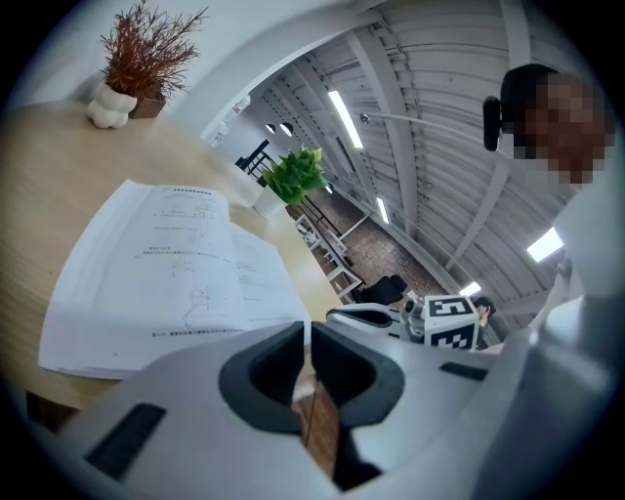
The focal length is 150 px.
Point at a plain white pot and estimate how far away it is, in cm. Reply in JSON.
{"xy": [270, 203], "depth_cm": 48.8}
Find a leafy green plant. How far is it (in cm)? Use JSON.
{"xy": [298, 174], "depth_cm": 44.0}
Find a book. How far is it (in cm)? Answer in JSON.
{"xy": [200, 276], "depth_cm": 11.4}
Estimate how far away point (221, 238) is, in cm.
17.2
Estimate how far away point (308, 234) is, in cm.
349.7
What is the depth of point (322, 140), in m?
3.982
